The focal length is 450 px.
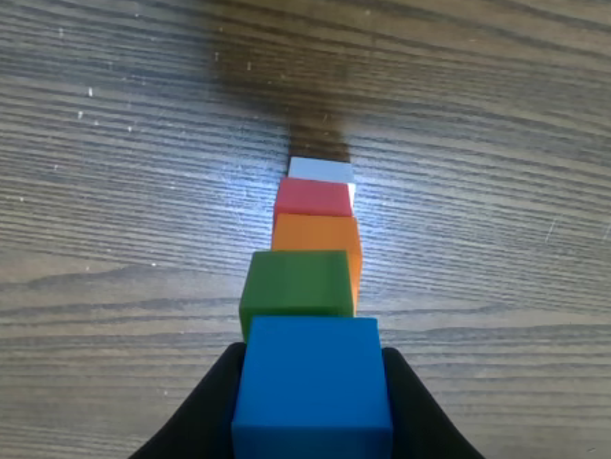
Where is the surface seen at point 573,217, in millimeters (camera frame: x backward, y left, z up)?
(-202, -121, 5)

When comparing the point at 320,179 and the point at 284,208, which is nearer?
the point at 284,208

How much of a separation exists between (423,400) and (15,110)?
0.196 meters

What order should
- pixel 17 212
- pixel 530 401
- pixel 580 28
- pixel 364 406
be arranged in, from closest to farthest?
pixel 364 406 < pixel 580 28 < pixel 17 212 < pixel 530 401

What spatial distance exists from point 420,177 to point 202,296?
0.119 m

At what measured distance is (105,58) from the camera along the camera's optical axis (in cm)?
17.7

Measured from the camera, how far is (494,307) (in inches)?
8.77

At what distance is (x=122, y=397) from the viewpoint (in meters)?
0.254

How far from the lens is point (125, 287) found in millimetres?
222

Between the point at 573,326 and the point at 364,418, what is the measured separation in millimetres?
202

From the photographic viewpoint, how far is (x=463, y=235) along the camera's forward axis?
206 millimetres

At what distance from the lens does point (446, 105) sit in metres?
0.182

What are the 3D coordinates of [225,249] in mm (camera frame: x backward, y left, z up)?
(-212, 37, -9)

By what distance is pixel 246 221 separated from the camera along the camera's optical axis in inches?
8.12

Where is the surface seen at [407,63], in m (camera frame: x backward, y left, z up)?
(-0.176, -0.040, 0.065)

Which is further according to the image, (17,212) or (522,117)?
(17,212)

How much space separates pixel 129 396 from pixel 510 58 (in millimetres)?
253

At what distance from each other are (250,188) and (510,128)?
0.112m

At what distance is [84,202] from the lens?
0.203m

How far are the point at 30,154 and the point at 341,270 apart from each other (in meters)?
0.157

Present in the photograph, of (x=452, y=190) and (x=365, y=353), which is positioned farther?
(x=452, y=190)

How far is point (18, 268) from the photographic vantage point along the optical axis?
0.718ft

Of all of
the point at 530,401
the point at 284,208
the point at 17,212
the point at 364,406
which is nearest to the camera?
the point at 364,406
